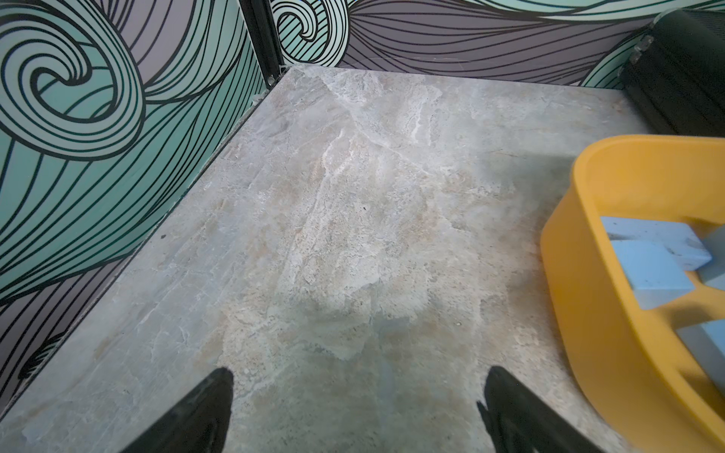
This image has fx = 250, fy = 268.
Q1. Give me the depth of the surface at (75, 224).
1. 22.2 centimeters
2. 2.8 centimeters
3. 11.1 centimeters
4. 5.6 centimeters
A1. 1

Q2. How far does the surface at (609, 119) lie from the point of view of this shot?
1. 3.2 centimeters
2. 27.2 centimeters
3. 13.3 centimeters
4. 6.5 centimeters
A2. 2

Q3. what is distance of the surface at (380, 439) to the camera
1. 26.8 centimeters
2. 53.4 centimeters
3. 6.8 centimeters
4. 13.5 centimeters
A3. 4

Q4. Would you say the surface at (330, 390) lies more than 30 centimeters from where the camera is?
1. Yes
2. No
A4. 2

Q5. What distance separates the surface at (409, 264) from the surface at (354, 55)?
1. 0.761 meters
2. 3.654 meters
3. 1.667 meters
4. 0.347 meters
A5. 4

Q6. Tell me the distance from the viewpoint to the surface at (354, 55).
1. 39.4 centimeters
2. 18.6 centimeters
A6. 1

